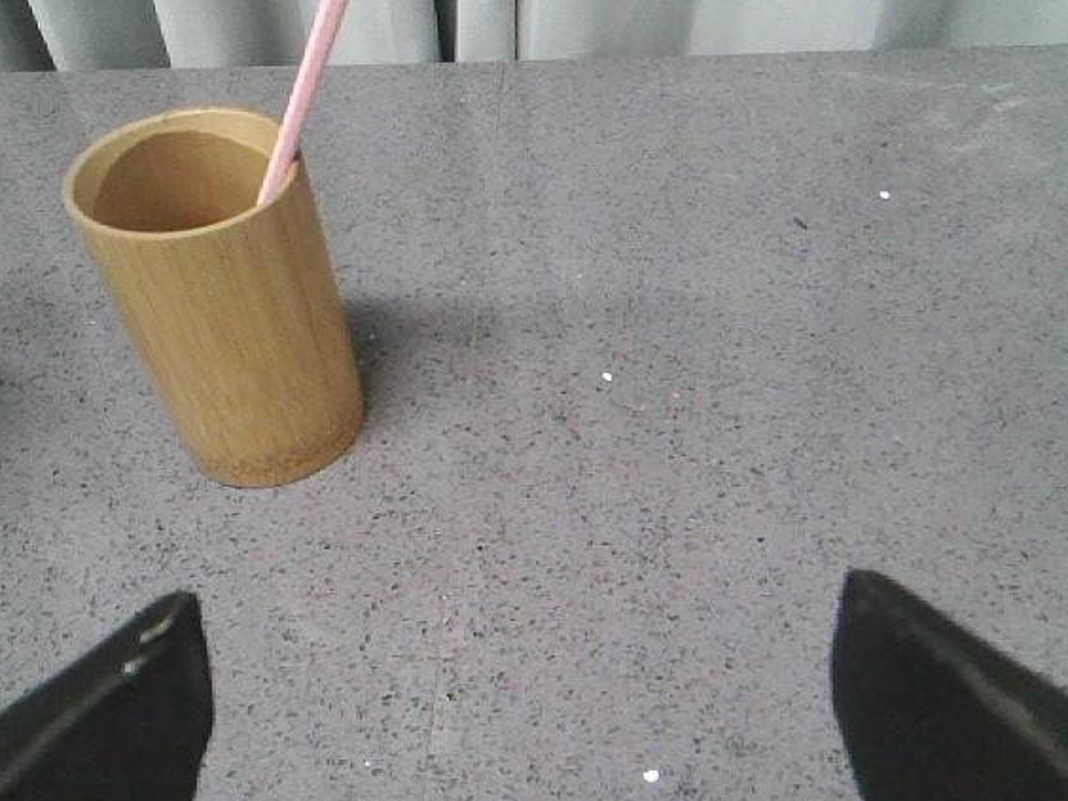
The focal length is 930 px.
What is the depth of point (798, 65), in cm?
60.9
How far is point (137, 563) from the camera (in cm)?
36.2
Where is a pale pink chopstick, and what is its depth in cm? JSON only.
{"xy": [300, 106], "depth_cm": 30.3}
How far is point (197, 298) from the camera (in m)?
0.307
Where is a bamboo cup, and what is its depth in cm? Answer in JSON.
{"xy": [220, 281], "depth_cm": 30.5}
